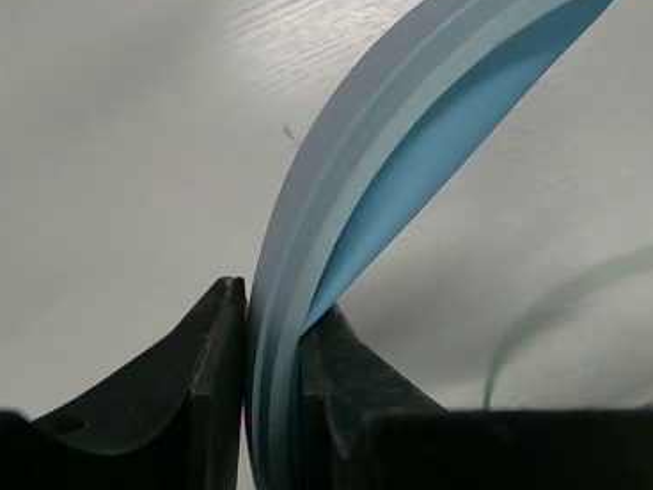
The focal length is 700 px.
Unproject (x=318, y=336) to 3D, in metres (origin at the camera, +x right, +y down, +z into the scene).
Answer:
(-0.001, 0.014, 0.109)

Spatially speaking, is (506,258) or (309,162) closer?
(309,162)

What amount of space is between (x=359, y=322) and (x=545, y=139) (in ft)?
0.428

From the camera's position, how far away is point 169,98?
338 millimetres

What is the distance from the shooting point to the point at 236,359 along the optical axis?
122 millimetres

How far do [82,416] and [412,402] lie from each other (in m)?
0.038

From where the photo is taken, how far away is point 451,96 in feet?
0.382

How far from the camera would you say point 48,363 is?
0.334 m

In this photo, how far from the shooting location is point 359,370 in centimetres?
9.5

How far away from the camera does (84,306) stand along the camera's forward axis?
13.20 inches

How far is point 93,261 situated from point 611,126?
26.7cm

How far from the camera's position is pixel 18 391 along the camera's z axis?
333mm

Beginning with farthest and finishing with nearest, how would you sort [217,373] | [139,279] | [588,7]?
[139,279] > [588,7] > [217,373]

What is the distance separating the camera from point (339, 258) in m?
0.115

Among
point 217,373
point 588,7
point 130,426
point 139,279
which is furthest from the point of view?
point 139,279

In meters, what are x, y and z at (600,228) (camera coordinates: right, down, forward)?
(0.137, -0.009, 0.351)

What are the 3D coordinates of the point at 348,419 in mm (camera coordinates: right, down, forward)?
(2, 19, 76)

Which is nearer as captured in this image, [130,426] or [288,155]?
[130,426]

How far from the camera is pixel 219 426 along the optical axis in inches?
3.82

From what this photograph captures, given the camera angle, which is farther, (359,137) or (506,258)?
(506,258)

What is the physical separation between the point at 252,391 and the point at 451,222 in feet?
0.798

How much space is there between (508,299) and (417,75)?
0.254m

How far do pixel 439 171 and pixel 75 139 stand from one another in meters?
0.260
